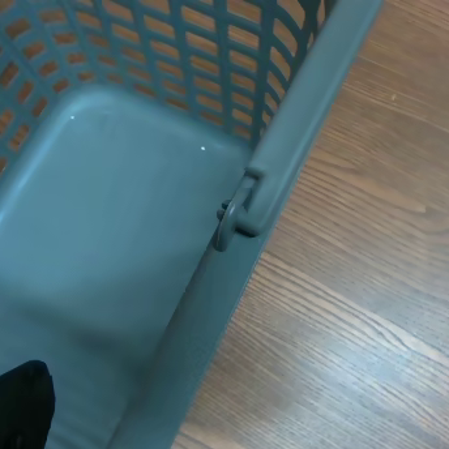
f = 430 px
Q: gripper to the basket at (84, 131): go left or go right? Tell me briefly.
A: Looks like left.
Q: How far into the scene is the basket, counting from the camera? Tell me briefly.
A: About 41.9 cm from the camera.
